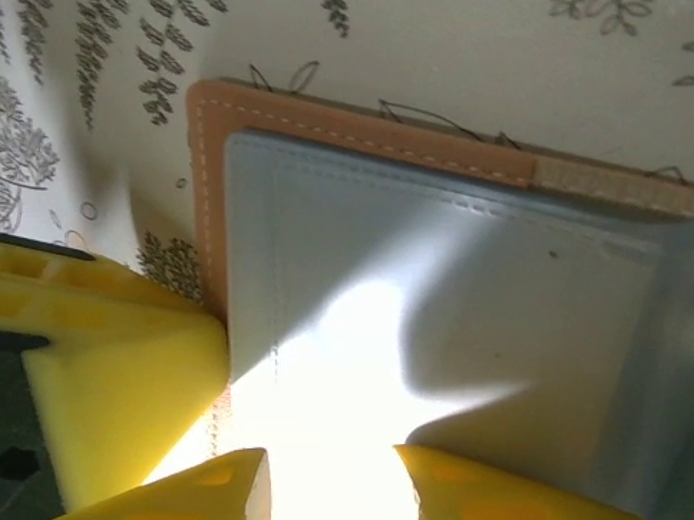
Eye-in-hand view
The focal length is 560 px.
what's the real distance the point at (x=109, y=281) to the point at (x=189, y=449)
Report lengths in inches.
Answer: 2.1 in
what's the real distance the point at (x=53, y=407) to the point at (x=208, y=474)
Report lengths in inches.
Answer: 1.0 in
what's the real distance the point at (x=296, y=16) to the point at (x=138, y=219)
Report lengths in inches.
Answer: 2.4 in
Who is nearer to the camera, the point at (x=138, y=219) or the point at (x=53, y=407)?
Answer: the point at (x=53, y=407)
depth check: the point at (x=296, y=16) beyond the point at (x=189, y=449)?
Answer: no
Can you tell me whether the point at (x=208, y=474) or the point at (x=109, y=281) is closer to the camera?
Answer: the point at (x=208, y=474)
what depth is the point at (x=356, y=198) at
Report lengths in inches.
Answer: 3.2 in
